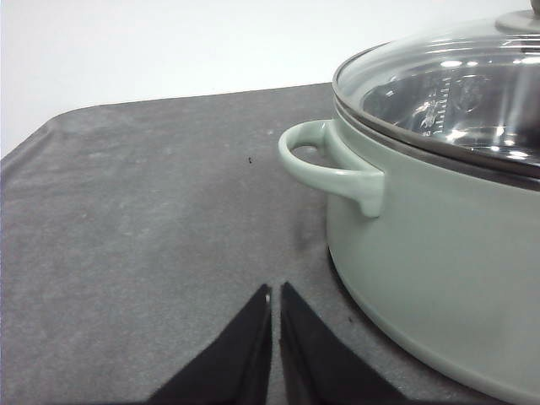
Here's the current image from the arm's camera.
farther from viewpoint the surface at (483, 197) vs the surface at (137, 26) = the surface at (137, 26)
the surface at (143, 178) observed depth = 18 in
distance from camera to the surface at (180, 14) = 26 in
extra camera distance the surface at (104, 225) compared to the surface at (527, 241) = 10 in
the surface at (434, 227) distance from viewpoint = 6 in
